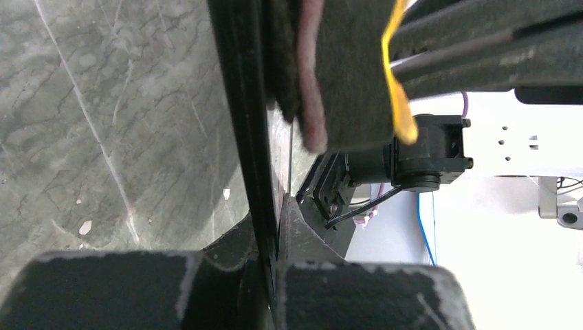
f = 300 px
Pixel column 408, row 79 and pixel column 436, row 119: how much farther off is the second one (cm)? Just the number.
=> 26.6
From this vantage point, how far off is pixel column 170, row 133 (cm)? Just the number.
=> 21.5
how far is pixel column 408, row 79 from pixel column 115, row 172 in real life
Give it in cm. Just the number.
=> 17.8
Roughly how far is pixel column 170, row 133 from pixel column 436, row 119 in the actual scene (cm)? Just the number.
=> 28.2
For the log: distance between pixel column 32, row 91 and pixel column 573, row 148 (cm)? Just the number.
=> 44.4
